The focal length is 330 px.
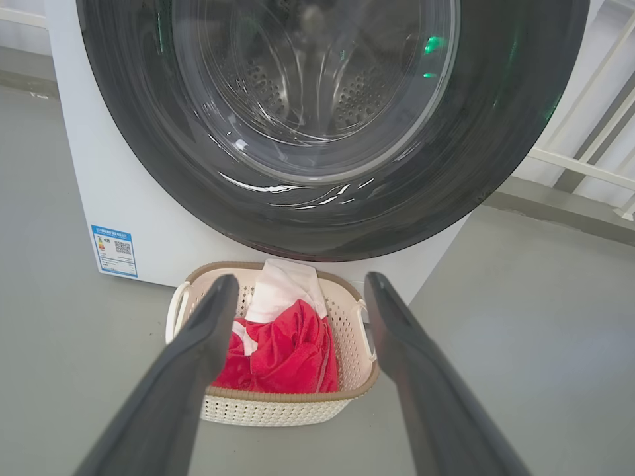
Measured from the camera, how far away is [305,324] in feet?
1.571

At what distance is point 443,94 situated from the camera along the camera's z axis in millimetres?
357

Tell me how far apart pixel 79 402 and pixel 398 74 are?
60.5 centimetres

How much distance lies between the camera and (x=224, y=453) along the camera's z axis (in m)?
0.431

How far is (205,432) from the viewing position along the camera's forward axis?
0.441 meters

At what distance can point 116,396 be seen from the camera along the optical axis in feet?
1.453

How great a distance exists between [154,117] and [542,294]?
1.035 m

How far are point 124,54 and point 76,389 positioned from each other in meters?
0.455

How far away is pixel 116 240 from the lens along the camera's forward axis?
0.525 m

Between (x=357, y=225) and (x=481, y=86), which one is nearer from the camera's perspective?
(x=481, y=86)

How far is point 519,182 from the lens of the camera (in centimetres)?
143.4

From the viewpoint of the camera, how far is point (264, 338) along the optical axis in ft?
1.577

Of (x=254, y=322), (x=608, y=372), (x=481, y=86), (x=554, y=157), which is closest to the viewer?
(x=481, y=86)

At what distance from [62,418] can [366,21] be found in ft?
2.070

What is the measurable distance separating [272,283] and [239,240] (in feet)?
0.359

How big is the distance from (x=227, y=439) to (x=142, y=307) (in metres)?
0.275

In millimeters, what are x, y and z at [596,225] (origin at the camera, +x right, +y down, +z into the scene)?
(1145, -50, 1339)

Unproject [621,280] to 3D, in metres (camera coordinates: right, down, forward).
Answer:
(1.006, 0.141, 1.081)

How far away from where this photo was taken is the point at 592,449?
1.908 feet

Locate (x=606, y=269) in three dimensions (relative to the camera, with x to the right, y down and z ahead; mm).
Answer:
(980, 107, 1111)

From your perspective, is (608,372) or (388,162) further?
(608,372)

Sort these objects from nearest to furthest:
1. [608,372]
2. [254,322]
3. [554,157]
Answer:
[254,322] → [608,372] → [554,157]

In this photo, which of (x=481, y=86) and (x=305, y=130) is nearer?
(x=481, y=86)
